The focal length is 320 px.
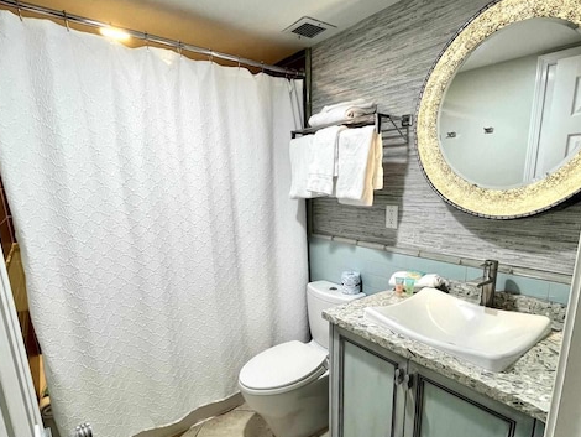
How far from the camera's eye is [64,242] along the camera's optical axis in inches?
55.3

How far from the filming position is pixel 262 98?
197 centimetres

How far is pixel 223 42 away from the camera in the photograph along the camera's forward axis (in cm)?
201

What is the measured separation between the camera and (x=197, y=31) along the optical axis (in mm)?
1858

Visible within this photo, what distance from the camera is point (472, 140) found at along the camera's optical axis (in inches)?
50.5

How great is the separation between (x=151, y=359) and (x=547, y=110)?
2021mm

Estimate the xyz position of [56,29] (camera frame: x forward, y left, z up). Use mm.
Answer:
(1402, 952, 758)

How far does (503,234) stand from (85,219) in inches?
69.3

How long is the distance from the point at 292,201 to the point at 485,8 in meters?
1.29

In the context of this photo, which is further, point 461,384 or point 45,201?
point 45,201

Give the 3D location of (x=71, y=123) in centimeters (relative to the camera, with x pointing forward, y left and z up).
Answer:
(143, 94, 40)

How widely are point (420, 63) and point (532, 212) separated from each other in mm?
795

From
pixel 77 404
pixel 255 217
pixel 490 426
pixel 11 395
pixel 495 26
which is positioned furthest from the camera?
pixel 255 217

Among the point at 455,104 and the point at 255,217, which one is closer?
the point at 455,104

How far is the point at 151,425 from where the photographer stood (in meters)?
1.65

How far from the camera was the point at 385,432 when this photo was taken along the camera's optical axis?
104 cm

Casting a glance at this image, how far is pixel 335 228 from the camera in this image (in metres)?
2.00

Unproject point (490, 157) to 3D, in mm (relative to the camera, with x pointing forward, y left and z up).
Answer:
(1239, -773, 226)

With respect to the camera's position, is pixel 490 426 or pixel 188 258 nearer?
pixel 490 426

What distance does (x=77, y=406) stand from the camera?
143 centimetres

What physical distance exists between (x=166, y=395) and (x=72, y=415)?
42 centimetres

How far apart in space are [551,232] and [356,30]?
134cm

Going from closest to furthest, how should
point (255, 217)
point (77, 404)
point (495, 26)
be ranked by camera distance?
point (495, 26) < point (77, 404) < point (255, 217)
